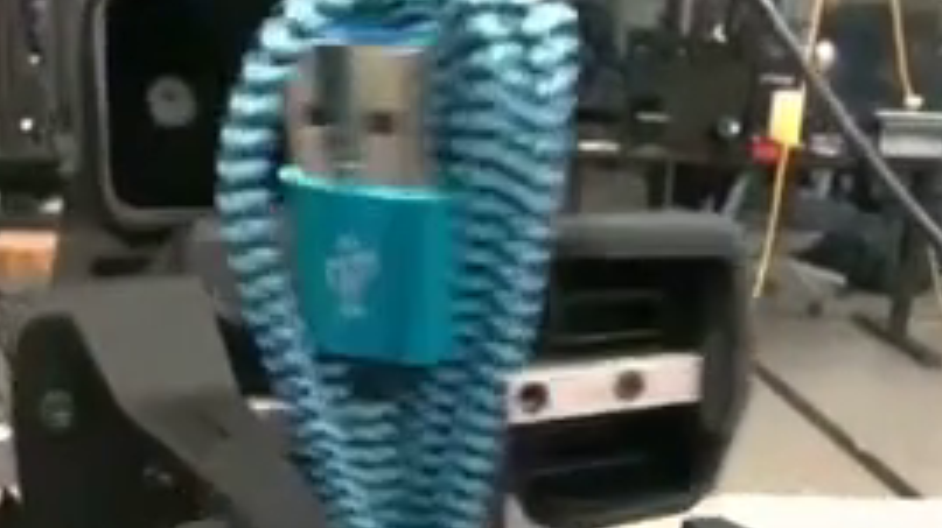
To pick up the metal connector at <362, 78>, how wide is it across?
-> 1.2 cm.
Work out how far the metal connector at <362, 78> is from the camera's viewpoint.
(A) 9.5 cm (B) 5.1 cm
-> A
